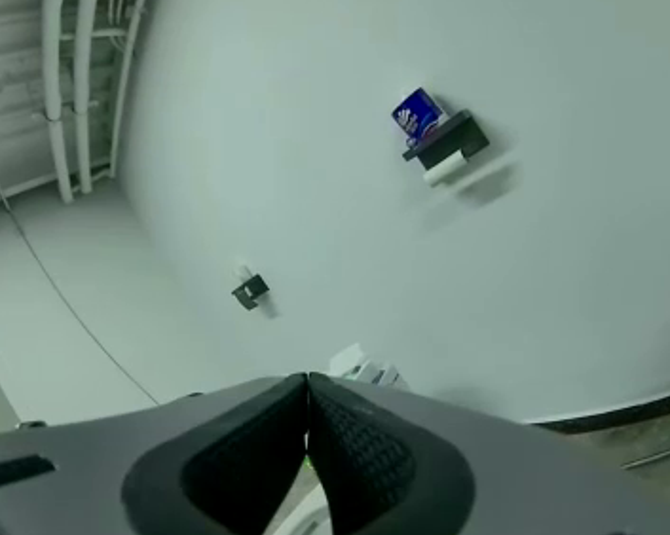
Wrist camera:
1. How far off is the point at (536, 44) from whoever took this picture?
0.437 m.
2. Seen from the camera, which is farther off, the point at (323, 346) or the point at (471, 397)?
The point at (323, 346).
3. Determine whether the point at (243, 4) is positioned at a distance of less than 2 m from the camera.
Yes.
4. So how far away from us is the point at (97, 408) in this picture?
1.552 m.
